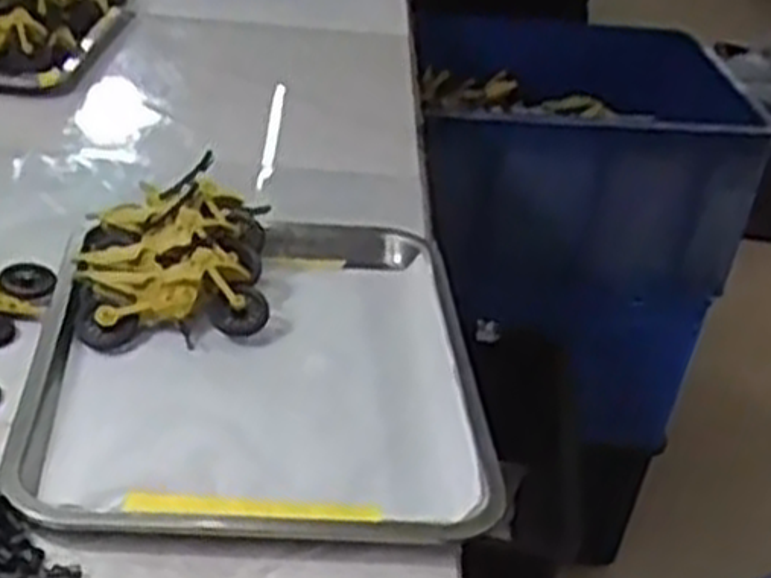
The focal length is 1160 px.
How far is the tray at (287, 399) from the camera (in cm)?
72.7
